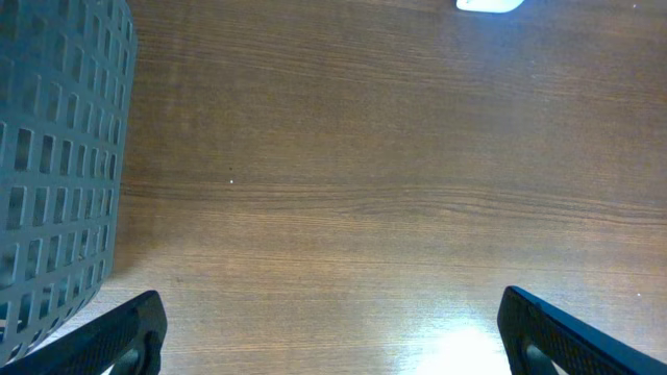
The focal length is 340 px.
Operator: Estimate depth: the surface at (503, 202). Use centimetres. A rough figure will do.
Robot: About 46 cm.
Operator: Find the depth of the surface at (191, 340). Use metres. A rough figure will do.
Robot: It's about 0.40 m away.
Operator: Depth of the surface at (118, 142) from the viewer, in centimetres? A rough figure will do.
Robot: The camera is 37 cm from the surface at (118, 142).
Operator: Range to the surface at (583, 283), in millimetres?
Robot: The depth is 473 mm.
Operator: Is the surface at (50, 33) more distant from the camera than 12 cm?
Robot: Yes
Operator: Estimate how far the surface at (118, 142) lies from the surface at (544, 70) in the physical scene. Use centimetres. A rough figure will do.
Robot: Best guess: 56 cm.
